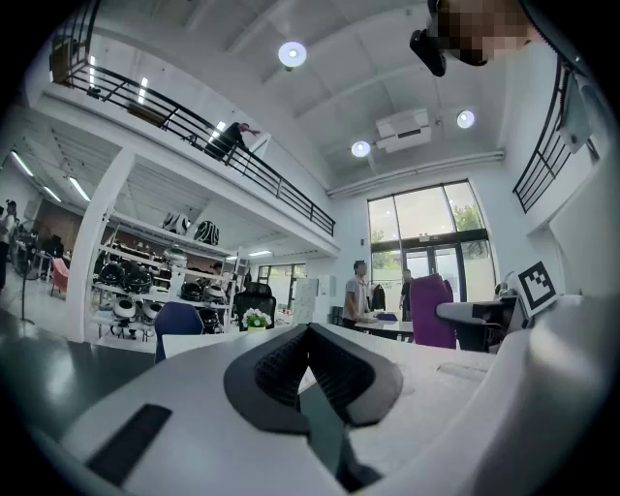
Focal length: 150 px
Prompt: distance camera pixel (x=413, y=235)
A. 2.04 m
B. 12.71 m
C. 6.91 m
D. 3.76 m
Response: D.

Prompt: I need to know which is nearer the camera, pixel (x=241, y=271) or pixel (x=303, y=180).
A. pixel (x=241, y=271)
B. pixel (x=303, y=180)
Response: B.

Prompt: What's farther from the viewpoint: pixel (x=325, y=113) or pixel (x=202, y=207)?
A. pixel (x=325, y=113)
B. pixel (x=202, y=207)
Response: A.

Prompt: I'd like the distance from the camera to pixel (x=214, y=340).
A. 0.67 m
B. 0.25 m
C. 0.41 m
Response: A.

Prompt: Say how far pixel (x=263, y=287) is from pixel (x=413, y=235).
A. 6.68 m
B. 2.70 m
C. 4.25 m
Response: C.

